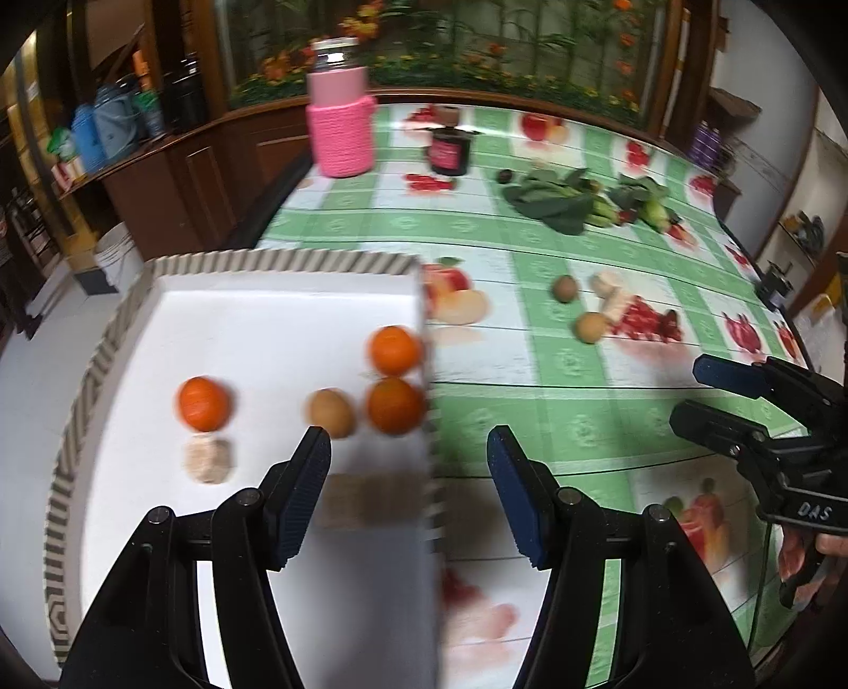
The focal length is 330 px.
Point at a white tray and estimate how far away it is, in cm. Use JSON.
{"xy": [281, 324], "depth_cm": 21.3}
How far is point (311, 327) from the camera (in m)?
0.214
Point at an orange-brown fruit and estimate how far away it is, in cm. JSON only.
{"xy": [396, 405], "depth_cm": 15.8}
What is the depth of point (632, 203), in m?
0.332
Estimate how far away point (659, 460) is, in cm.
16.2
